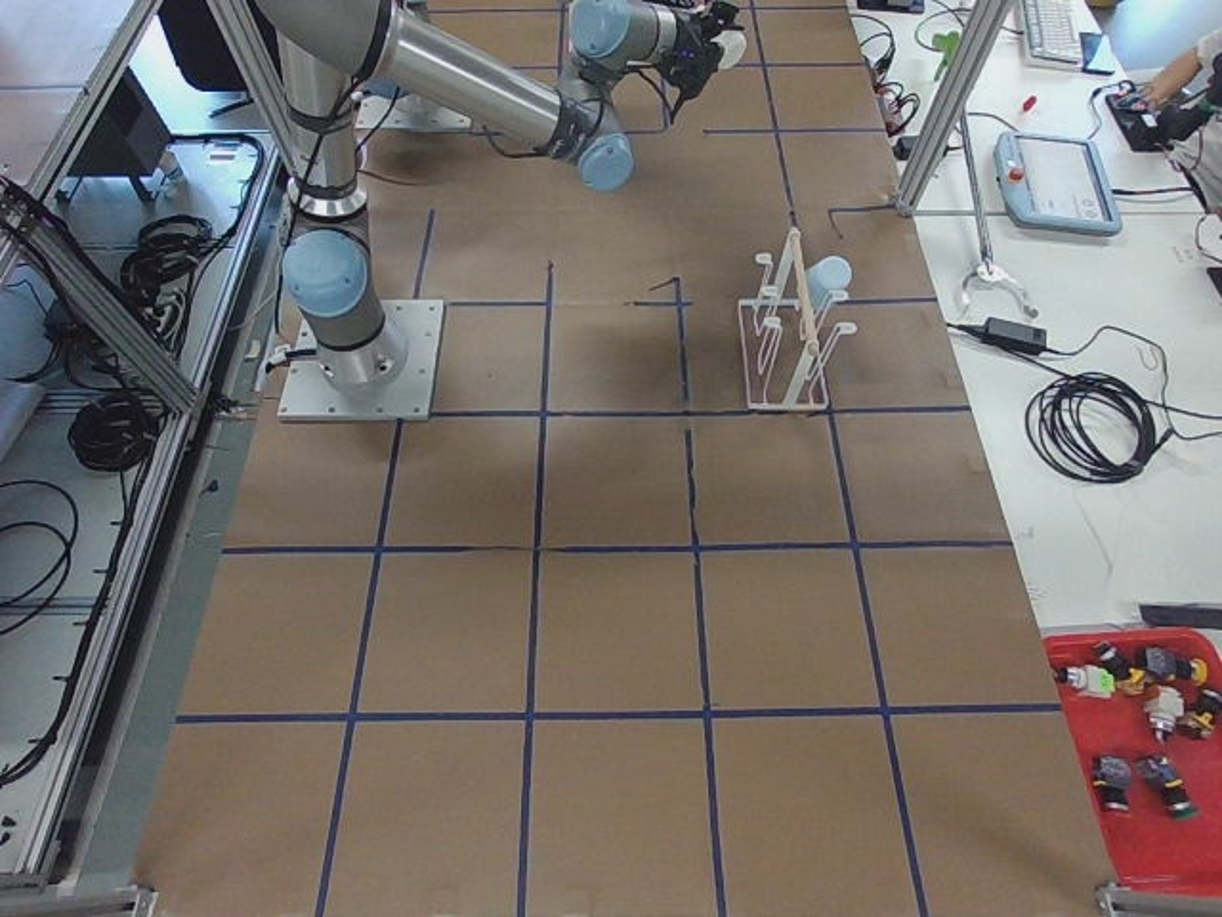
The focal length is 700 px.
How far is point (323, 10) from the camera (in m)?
0.725
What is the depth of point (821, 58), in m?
1.668
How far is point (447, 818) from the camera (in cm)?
88.6
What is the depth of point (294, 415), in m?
1.178
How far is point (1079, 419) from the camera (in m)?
1.218
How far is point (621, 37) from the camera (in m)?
0.938
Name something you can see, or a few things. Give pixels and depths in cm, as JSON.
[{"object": "white keyboard", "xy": [1060, 39], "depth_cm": 176.7}, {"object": "coiled black cable", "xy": [1091, 428], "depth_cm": 123.0}, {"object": "red plastic bin", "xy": [1152, 847], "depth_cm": 91.9}, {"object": "aluminium frame post", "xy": [978, 39], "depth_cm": 110.3}, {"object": "blue teach pendant", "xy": [1045, 182], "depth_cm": 151.8}, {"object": "black power adapter", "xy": [1009, 331], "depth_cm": 133.0}]
